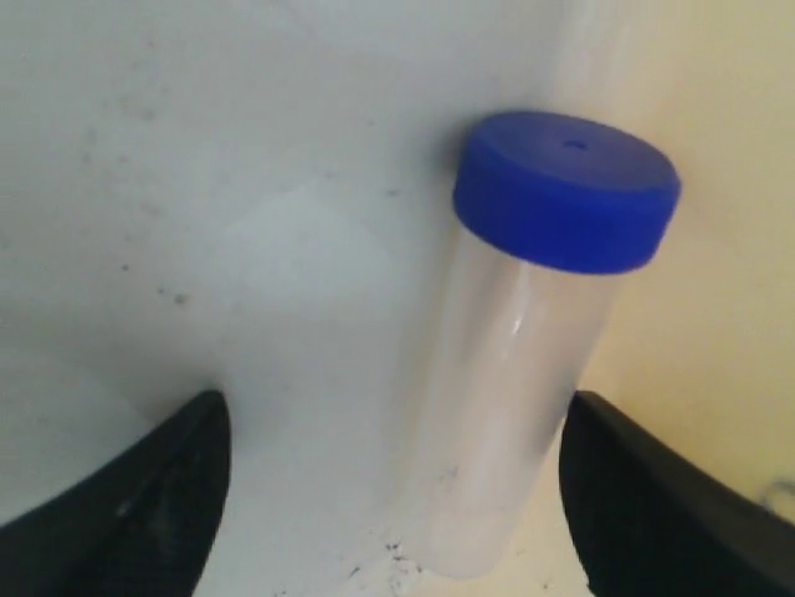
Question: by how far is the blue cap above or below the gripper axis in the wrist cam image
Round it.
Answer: That's 2 inches up, gripper frame.

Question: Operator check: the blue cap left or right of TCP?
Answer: Right!

